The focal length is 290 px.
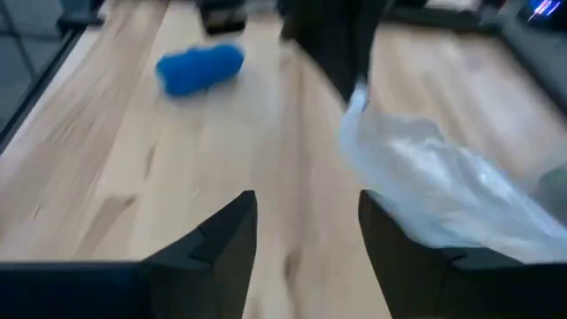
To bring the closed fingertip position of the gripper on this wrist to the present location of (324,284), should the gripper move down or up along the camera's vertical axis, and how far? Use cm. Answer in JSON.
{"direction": "down", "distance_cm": 9.4}

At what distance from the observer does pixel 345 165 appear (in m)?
0.333

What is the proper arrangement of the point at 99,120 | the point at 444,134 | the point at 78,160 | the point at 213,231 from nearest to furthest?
the point at 213,231, the point at 78,160, the point at 99,120, the point at 444,134

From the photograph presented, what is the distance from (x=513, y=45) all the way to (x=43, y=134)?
2.500ft

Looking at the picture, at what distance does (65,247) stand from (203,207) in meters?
0.116

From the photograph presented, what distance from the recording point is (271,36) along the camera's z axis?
47.0 cm

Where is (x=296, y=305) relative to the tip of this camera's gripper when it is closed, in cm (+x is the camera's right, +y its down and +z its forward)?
(0.1, 10.6, 12.9)

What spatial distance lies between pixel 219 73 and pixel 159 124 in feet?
0.331

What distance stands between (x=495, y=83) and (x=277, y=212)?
17.84 inches

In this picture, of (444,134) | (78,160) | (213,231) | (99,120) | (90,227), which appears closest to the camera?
(213,231)

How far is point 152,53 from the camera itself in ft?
1.327

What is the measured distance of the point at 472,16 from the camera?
0.584m

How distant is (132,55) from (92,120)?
0.415 feet

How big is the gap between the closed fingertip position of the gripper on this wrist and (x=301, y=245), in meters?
0.173

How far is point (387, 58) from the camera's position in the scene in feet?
1.578

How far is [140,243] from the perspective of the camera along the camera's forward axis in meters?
0.249

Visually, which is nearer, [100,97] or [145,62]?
[100,97]

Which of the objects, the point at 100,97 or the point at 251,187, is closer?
the point at 251,187

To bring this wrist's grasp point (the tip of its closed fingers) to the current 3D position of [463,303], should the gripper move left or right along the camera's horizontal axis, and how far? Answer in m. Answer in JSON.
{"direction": "right", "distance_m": 0.024}

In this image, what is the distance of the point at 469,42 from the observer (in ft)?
1.827

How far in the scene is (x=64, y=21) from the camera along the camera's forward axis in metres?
0.411

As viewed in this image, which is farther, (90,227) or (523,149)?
(523,149)

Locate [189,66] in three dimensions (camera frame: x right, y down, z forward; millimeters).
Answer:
(-112, -108, 341)

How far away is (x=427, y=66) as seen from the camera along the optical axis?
48.3 cm

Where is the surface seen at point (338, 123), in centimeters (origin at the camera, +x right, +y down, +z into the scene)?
(7.3, -4.3, 37.2)

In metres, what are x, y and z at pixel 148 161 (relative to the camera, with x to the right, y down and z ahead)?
(-0.142, 0.005, 0.299)

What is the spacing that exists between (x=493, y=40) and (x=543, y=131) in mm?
253
